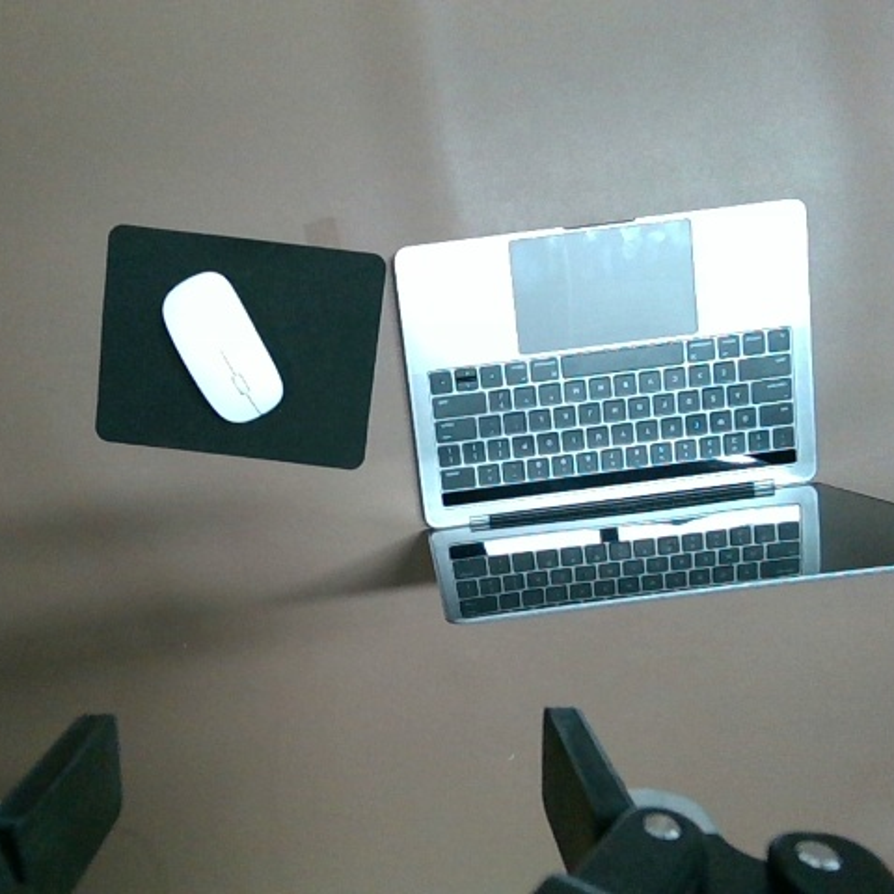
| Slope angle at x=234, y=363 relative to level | 8 degrees |
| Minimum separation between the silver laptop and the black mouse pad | 0.9 cm |
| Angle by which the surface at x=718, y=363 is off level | 1 degree |
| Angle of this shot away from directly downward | 9 degrees |
